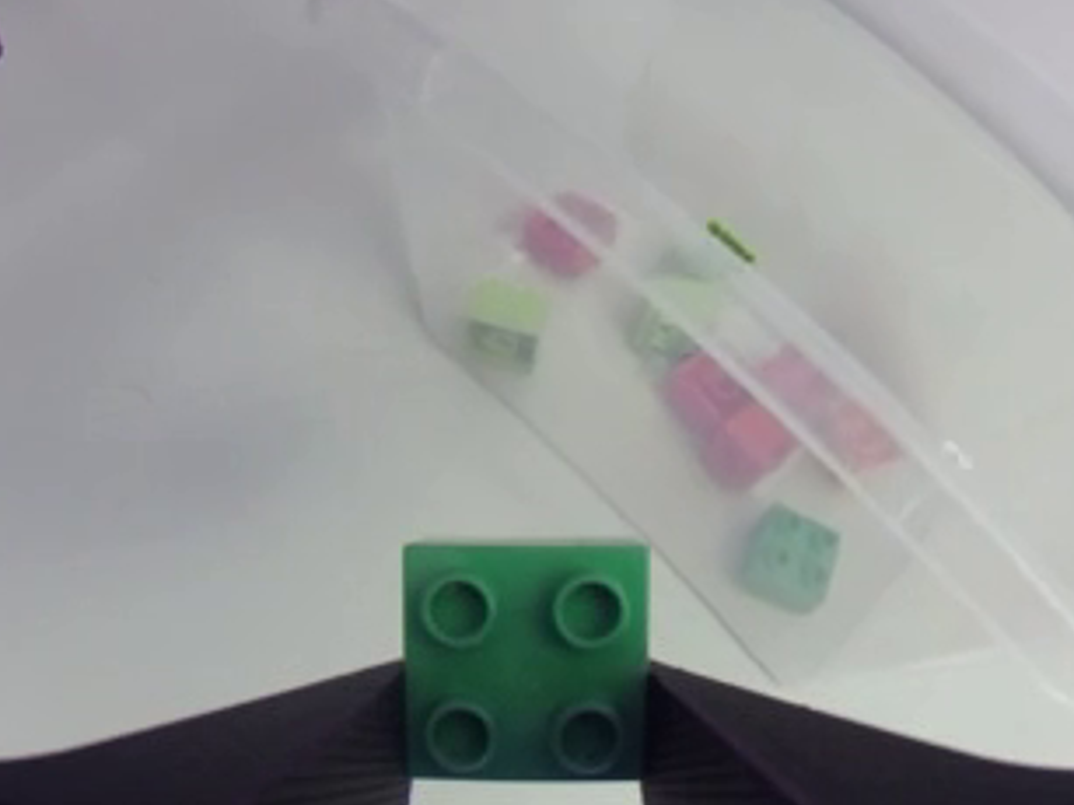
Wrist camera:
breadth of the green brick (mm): 31
